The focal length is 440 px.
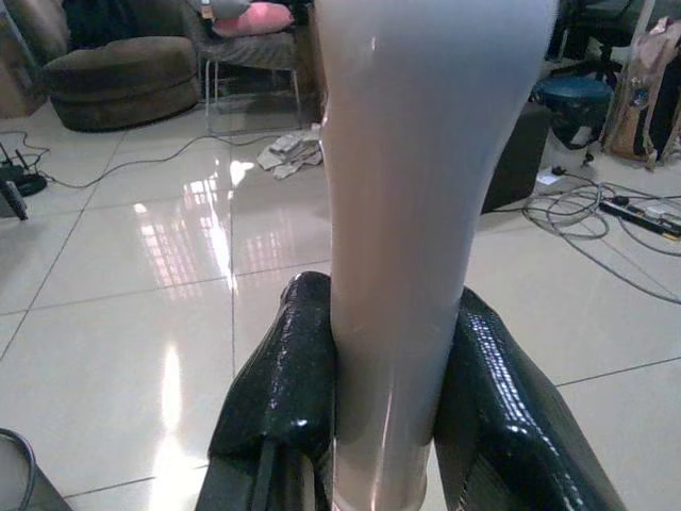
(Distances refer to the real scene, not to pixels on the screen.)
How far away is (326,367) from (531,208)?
1.395m

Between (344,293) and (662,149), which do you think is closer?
(344,293)

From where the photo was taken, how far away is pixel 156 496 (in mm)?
714

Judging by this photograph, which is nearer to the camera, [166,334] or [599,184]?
[166,334]

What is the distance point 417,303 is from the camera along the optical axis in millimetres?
61

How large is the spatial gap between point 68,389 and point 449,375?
102.4 cm

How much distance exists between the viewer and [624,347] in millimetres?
890

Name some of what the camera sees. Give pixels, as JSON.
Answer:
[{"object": "broom handle", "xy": [411, 214]}]

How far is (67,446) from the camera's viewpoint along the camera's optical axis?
79.0 cm

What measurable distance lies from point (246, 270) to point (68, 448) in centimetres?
53.6

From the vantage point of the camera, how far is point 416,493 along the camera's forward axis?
0.325 ft

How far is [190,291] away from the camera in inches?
43.12

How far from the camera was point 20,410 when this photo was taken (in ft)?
2.787

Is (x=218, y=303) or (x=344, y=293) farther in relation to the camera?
(x=218, y=303)

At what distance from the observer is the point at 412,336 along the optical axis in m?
0.064

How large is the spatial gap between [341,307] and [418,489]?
0.194 feet

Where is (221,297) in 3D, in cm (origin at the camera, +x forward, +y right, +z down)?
(107.0, -29.9, 10.1)

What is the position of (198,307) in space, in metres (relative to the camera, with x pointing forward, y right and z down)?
(1.050, -0.350, 0.122)
